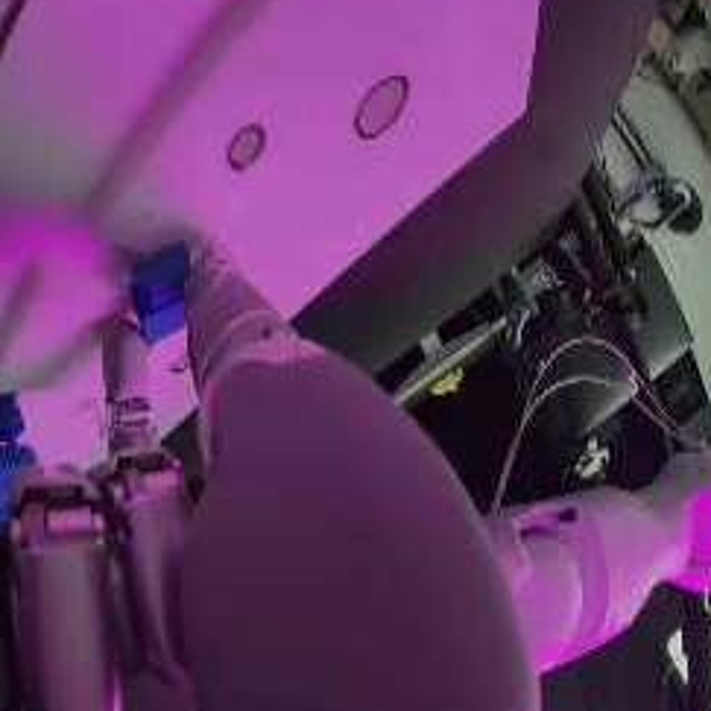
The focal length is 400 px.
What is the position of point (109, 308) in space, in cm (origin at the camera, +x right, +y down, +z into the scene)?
(-8.4, -1.6, 12.0)

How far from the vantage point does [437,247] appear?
31.0 centimetres

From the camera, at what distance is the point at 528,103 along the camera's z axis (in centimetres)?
21.3

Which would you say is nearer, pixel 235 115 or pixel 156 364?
pixel 235 115

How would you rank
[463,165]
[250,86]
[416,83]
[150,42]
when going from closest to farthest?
[150,42] → [250,86] → [416,83] → [463,165]

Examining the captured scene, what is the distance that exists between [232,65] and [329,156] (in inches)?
2.15

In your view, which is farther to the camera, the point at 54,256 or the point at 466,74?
the point at 466,74

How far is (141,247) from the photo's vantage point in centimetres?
10.6

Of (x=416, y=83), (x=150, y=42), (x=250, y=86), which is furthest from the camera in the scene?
(x=416, y=83)

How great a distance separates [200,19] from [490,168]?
8.61 inches

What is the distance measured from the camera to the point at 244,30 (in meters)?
0.077

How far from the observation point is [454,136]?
181 mm

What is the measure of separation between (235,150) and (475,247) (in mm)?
315

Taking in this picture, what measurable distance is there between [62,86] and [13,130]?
0.53 inches

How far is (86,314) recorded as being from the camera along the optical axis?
11.2 centimetres

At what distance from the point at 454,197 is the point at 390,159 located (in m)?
0.107

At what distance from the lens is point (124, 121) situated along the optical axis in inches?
3.05

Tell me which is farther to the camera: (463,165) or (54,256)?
(463,165)

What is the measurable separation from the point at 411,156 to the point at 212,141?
0.100 meters

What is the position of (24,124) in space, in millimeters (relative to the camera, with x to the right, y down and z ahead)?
(-65, -44, 59)

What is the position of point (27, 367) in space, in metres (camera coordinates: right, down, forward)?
(-0.112, 0.000, 0.104)

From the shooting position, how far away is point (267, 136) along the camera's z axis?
4.18 inches

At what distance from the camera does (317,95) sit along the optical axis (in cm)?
10.6
